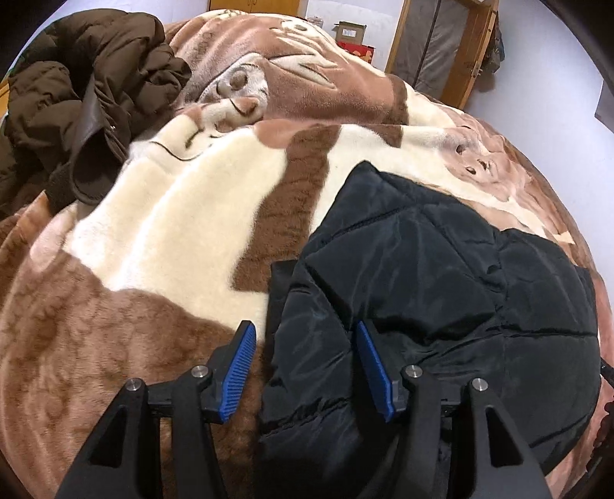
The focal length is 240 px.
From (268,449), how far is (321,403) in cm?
3.9

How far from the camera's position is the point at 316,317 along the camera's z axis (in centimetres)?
11.5

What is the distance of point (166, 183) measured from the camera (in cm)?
23.5

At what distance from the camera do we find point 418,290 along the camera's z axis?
118 millimetres

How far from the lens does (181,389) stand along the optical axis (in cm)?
6.2

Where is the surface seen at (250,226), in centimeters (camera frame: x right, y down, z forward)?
(-5.2, -3.7, 22.8)

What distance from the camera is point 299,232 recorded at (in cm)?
23.3

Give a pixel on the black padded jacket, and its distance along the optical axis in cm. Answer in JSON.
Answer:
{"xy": [422, 268], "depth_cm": 12.3}

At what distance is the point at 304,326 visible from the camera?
11.2 centimetres

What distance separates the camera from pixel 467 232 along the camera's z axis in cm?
13.4

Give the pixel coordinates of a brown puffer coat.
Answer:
(77, 96)

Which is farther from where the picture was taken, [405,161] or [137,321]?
[405,161]

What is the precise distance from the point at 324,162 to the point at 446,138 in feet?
1.117

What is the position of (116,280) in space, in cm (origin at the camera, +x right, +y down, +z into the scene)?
(-17.3, 1.6, 16.8)

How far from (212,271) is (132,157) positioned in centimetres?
26.2

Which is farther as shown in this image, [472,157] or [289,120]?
[472,157]

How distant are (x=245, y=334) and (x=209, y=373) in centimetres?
3.6

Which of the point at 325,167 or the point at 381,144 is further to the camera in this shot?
the point at 381,144

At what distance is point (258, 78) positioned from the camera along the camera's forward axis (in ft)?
1.032
